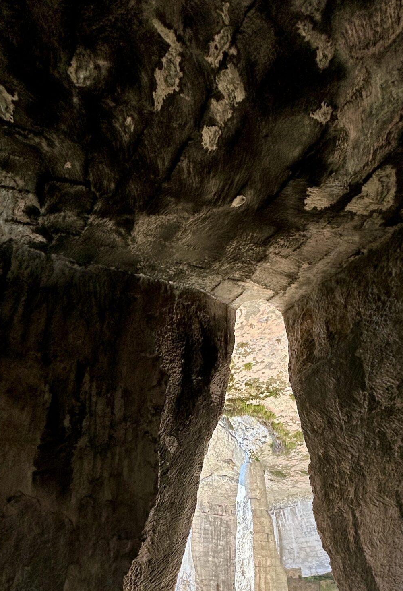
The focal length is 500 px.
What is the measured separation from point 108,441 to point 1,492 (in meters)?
0.72

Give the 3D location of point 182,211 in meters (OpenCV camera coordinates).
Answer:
(-0.11, -0.50, 3.19)

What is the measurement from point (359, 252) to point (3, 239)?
2410mm

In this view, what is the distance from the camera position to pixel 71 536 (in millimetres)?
2988

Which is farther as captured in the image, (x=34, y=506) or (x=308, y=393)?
(x=308, y=393)

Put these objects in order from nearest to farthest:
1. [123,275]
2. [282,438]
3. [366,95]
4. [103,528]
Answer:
[366,95], [103,528], [123,275], [282,438]

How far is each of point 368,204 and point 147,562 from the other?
9.28ft

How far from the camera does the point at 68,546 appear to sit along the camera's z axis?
295 centimetres

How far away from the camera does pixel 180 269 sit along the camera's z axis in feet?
12.4

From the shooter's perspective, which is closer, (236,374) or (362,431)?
(362,431)

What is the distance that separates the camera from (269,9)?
2.26 m

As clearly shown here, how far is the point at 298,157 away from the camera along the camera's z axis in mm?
2891

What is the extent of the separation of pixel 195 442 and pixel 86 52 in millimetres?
2674

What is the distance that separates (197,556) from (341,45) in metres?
17.9

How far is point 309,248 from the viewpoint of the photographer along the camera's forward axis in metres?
3.59

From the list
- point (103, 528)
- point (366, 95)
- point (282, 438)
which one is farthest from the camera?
point (282, 438)

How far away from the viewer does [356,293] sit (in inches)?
140

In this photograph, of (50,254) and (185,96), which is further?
(50,254)

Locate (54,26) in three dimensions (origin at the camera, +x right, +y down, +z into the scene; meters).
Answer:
(-0.61, -1.11, 2.32)

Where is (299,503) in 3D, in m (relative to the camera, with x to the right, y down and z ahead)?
(3.21, 6.84, 15.47)

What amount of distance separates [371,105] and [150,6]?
3.75 ft

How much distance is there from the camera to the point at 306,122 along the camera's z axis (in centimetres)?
270

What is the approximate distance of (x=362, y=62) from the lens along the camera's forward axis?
243 centimetres
